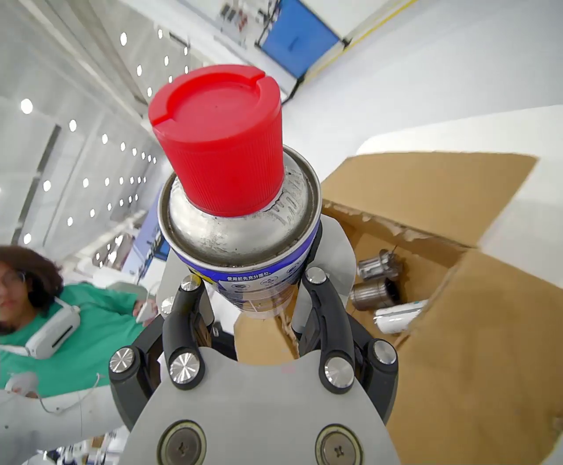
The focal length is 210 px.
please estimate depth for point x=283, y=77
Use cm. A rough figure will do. 421
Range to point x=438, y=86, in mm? 1284
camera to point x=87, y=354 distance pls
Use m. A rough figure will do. 0.56
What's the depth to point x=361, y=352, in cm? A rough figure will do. 8
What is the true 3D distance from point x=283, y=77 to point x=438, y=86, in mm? 3711
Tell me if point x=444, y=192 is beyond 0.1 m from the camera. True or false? true
